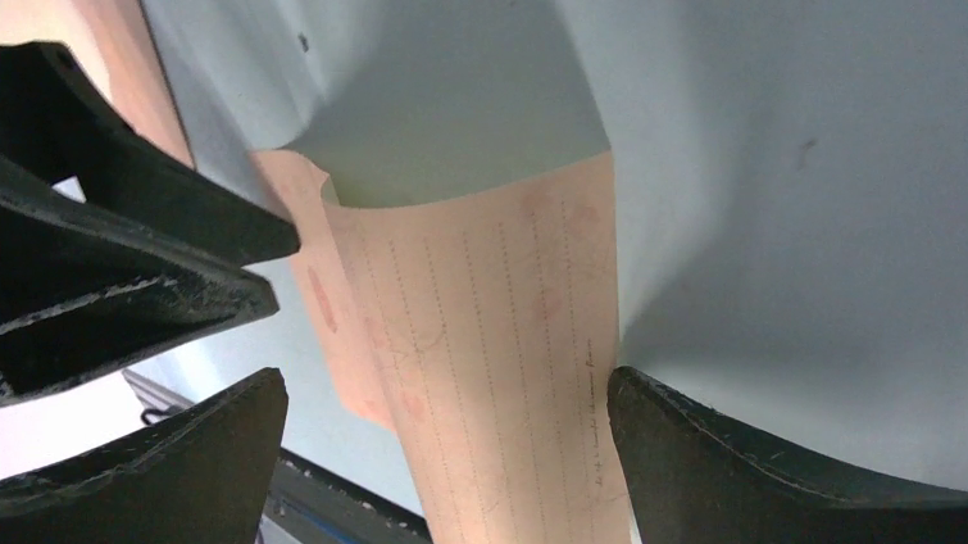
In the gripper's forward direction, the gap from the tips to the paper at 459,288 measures 0.006 m.
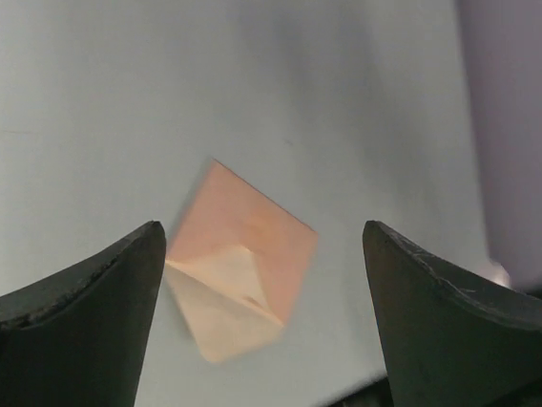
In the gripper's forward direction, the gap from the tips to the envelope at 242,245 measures 0.141 m.
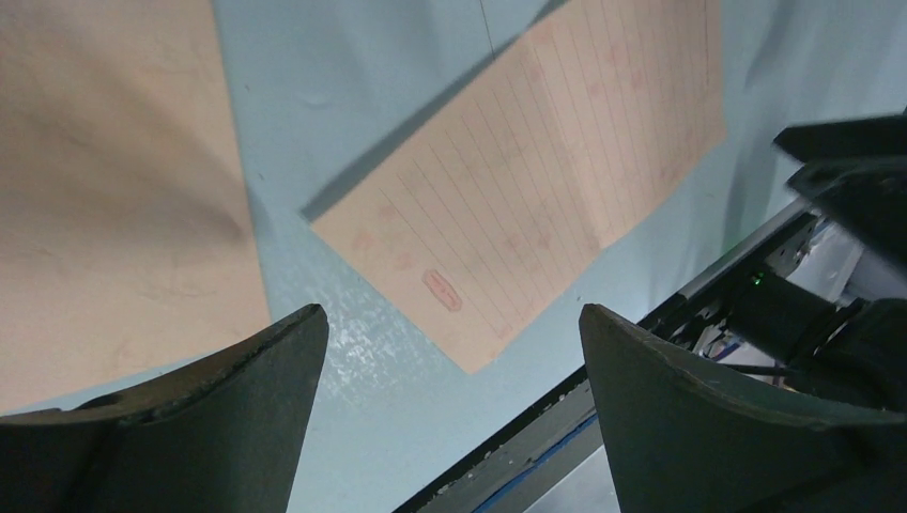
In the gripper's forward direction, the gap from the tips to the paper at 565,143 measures 0.092 m.
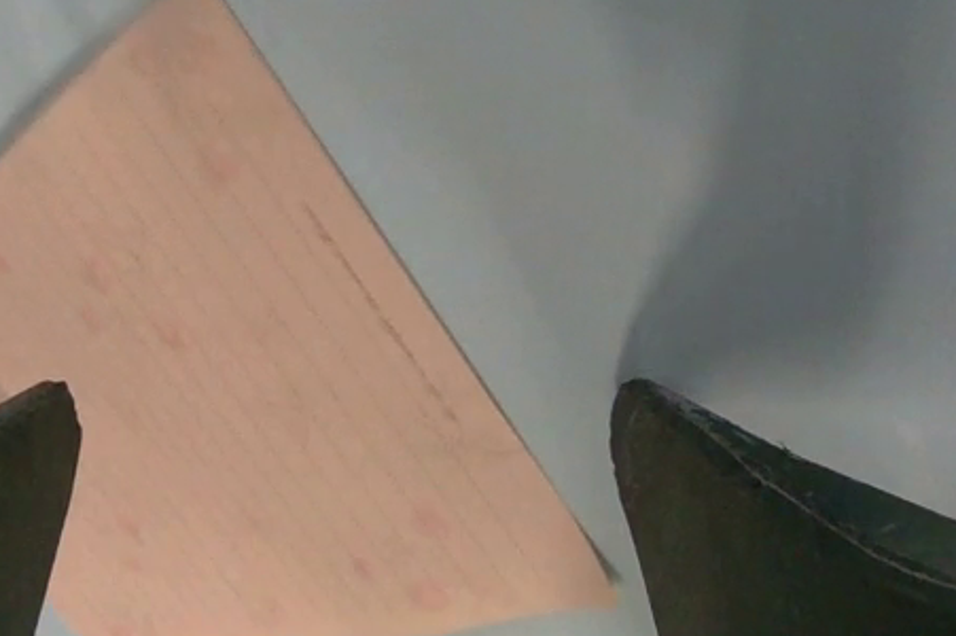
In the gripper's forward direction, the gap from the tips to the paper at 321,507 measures 0.012 m.
